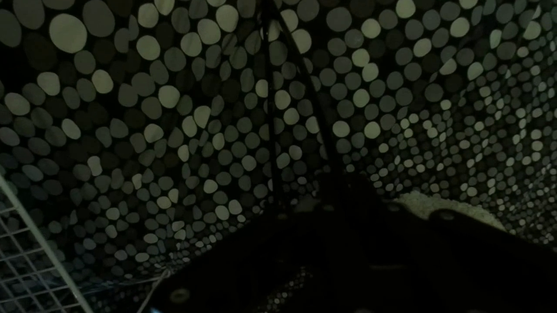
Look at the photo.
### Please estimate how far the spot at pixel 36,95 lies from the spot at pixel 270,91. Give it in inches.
12

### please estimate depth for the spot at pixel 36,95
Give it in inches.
17

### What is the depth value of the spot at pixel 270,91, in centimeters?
41

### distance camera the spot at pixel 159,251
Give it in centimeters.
52

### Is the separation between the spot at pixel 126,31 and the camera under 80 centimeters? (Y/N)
Y

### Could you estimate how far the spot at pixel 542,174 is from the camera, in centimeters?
44

